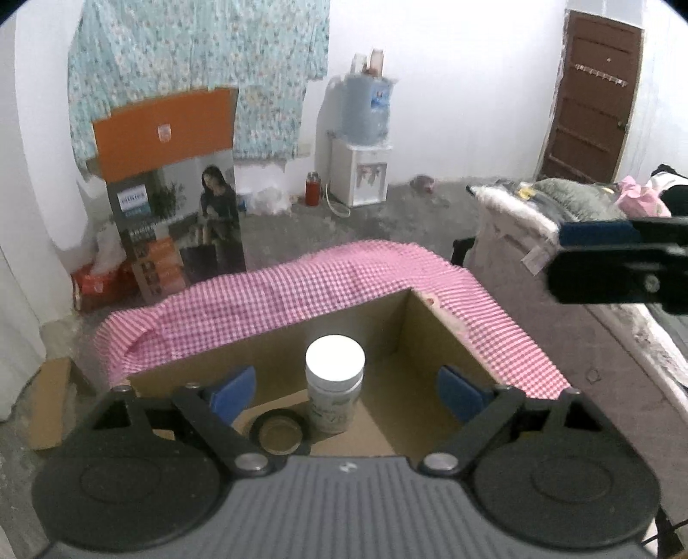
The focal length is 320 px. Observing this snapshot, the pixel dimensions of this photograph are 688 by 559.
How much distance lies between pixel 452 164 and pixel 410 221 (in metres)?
0.82

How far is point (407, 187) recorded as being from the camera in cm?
205.5

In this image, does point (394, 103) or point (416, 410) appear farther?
point (394, 103)

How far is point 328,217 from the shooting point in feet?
5.38

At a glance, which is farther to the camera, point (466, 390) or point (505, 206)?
point (505, 206)

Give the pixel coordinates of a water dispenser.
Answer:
(363, 172)

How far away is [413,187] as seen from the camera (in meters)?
2.05

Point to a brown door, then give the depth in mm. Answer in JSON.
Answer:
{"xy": [589, 99], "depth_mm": 1784}

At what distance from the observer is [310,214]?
1657 millimetres

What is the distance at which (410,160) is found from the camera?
1.97 meters

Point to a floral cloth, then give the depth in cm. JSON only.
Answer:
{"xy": [202, 65], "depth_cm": 111.8}

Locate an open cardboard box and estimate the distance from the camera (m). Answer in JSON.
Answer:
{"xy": [430, 344], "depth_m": 0.333}

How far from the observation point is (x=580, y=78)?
1.77 metres

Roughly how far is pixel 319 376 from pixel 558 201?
82.7 cm

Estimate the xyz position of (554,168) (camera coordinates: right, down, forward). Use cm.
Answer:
(195.4, -119.0, 241.2)

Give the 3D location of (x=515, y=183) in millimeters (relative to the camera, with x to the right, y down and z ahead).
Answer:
(474, -313, 786)

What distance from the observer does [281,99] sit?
4.641ft

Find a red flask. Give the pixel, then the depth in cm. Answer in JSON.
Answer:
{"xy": [313, 188], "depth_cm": 167.4}

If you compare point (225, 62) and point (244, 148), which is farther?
point (244, 148)

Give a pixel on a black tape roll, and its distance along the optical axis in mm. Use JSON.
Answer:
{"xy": [280, 432], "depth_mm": 307}

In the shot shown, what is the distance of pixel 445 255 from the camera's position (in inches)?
58.28

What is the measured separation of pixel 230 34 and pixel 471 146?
1.80 metres

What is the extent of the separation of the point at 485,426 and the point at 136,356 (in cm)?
43.4
